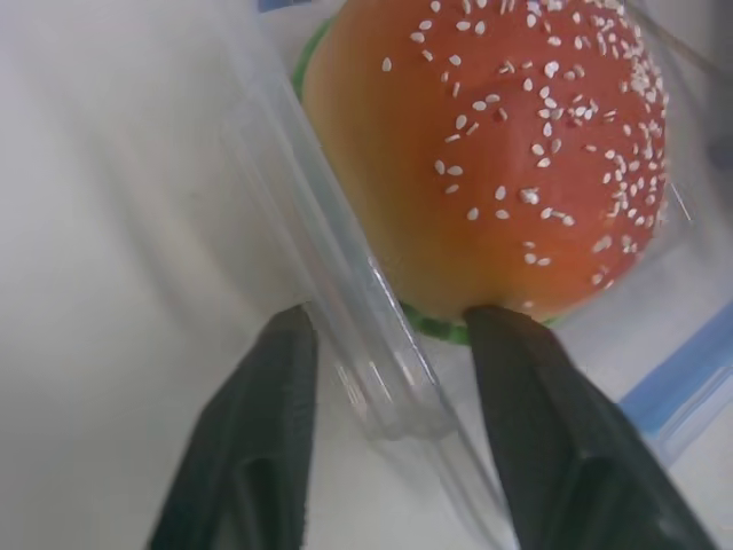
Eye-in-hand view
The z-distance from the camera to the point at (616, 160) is 8.9 centimetres.
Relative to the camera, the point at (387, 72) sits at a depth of 8.4 centimetres.
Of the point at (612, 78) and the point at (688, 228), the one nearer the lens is the point at (612, 78).
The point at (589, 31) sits 9.0 centimetres from the camera.
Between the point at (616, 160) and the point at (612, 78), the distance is 1.8 centimetres.
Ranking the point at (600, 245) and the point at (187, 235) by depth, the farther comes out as the point at (187, 235).
